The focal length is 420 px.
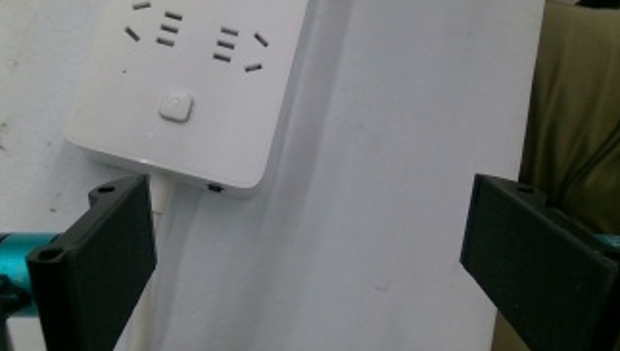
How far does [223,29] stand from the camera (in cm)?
18.2

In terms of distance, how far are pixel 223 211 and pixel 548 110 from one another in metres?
0.33

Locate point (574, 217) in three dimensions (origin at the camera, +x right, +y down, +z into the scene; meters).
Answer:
(0.246, 0.040, 0.410)

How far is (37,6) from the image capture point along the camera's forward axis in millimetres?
195

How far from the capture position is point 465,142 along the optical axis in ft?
0.74

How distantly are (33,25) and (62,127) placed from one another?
54mm

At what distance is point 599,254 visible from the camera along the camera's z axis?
7.3cm

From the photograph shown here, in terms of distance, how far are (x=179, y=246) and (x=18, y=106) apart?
0.10m

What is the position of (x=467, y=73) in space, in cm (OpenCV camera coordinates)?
(8.4, -5.5, 23.5)

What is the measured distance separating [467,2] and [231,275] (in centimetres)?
19.6

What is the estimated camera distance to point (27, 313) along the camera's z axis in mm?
71

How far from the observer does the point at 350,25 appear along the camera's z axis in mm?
226

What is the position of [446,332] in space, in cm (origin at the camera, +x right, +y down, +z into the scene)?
(6.6, 7.7, 20.6)

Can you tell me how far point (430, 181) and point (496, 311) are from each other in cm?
7.3

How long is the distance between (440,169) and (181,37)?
14.2 centimetres

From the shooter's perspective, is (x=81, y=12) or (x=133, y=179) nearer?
(x=133, y=179)

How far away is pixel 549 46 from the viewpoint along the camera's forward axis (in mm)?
391

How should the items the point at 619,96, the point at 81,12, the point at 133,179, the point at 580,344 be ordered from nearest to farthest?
1. the point at 580,344
2. the point at 133,179
3. the point at 81,12
4. the point at 619,96

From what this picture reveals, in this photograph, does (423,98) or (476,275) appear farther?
(423,98)

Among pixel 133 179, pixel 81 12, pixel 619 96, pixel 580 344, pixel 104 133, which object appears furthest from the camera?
pixel 619 96

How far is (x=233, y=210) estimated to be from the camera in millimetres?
196

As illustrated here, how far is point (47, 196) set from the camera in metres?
0.18

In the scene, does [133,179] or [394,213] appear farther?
[394,213]
